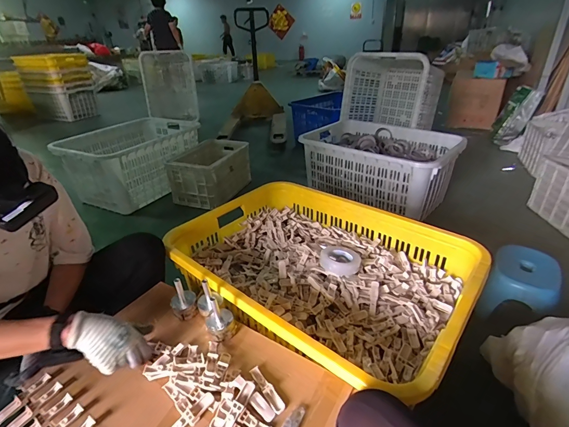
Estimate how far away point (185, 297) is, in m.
0.728
